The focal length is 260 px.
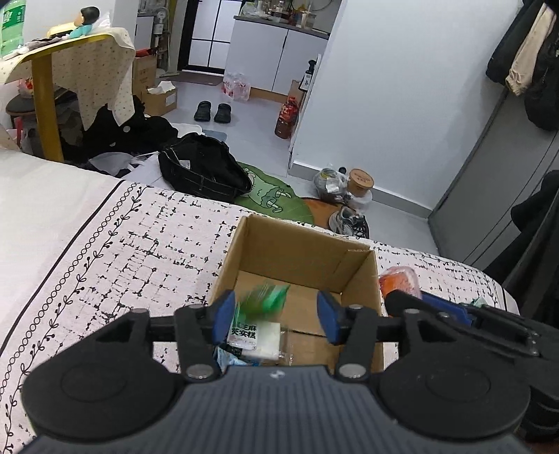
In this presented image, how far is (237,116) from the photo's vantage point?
1.777 meters

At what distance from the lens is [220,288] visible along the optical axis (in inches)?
8.69

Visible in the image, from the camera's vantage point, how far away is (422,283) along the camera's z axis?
382mm

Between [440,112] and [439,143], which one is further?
[439,143]

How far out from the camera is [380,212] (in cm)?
136.9

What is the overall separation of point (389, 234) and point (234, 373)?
1.342 metres

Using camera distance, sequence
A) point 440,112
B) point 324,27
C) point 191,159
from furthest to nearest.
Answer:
1. point 324,27
2. point 440,112
3. point 191,159

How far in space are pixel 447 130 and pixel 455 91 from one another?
0.744ft

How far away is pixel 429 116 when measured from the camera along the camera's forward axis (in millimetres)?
1041

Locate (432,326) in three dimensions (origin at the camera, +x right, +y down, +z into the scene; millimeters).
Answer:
(58, 35, 80)

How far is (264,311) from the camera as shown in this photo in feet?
0.867

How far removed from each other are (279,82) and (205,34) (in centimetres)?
116.0

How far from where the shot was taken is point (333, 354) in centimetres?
28.1

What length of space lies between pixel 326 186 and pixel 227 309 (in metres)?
1.147

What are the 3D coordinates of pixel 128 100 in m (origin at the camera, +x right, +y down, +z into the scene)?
(-0.536, -0.477, 0.737)

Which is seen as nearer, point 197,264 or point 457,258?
point 197,264

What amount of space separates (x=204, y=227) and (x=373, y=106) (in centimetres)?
109.1

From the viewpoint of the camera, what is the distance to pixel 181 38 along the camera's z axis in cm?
216.8

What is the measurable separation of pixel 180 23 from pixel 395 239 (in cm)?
299.0

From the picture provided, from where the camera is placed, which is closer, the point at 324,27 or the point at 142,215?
the point at 142,215

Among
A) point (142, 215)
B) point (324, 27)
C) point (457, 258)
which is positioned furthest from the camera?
point (324, 27)

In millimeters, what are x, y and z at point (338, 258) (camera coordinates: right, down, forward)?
(74, 30, 302)

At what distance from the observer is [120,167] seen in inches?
37.77
